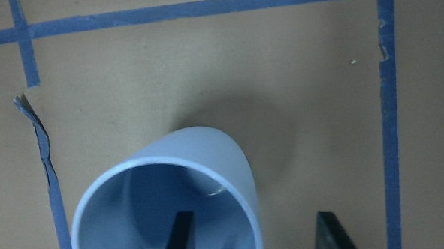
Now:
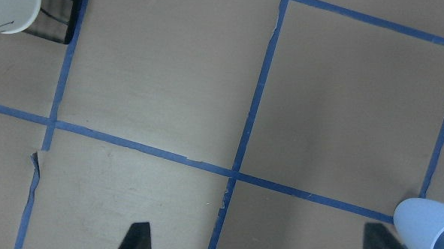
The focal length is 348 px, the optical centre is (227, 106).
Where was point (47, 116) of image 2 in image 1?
[11, 25]
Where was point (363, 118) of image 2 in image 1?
out of view
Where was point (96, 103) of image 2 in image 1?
out of view
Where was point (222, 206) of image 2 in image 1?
[384, 56]
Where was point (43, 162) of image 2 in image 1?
[41, 106]
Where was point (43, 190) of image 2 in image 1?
[62, 153]
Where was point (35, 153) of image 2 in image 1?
[21, 96]
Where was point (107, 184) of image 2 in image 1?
[159, 101]
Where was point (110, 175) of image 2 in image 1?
[156, 82]
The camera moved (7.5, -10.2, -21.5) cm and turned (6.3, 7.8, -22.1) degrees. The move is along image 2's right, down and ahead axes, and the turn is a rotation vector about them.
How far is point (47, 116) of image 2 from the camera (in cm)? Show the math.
Match in image 1: (11, 25)
Lens distortion: small
Without the rotation = (11, 25) rotated by (-6.3, -7.8, 22.1) degrees = (-7, -30)
Parallax in y = -30 - 116 = -146 px
Pixels from centre = -30 - 106 = -136 px
Depth = (focal length * move down - pixels from centre * move ahead) / parallax = (348 * (-10.2) - (-136) * (-21.5)) / (-146) = (-3549.6 - 2924) / (-146) = -6473.6 / (-146) = 44.3 cm
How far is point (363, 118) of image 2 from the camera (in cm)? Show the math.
Match in image 1: out of view, so can't triangulate
Estimated depth: about 44.4 cm
